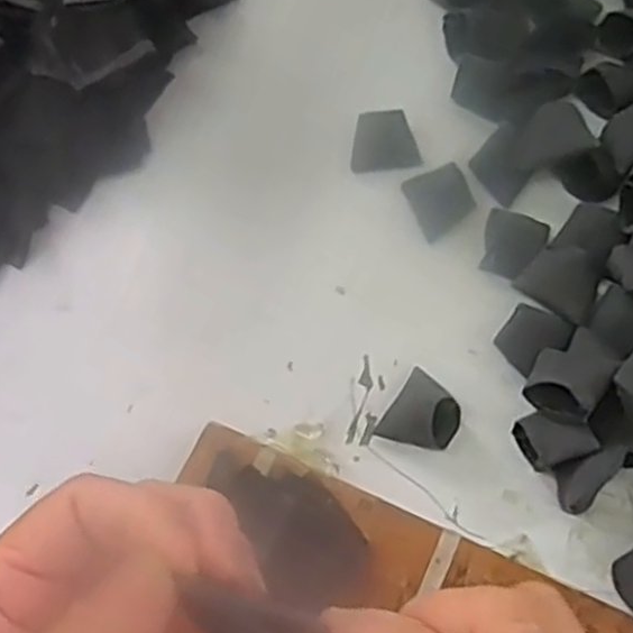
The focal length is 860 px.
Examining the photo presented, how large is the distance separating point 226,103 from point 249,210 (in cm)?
8.1

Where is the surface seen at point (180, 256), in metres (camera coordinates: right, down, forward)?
(-0.082, -0.036, 0.515)

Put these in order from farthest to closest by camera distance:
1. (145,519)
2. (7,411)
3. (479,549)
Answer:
(7,411)
(479,549)
(145,519)

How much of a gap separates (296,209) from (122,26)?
150 millimetres

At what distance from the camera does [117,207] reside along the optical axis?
52.6 cm

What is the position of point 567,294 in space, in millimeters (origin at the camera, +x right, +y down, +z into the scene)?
(139, -12, 474)

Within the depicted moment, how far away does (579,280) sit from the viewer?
0.475 meters

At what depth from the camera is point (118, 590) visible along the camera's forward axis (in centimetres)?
19.8

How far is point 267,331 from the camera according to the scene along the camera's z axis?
1.614 ft

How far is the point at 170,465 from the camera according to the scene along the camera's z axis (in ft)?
1.489

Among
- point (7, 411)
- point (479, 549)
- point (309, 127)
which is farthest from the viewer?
point (309, 127)

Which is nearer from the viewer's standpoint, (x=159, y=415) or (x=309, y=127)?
(x=159, y=415)

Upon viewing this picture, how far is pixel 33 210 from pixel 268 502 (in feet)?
0.767

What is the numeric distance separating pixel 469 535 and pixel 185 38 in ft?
1.189

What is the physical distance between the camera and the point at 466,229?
0.509 m

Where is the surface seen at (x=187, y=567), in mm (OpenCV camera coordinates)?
(-30, 58, 198)

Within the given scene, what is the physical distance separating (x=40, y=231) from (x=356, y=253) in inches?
7.48

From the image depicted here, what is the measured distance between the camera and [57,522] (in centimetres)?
20.8

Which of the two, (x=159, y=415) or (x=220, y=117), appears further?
(x=220, y=117)

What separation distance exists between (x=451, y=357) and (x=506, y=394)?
0.119 ft

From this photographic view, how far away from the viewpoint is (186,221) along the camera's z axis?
524 millimetres

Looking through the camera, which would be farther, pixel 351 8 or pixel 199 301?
pixel 351 8

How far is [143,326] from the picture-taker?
49.8cm
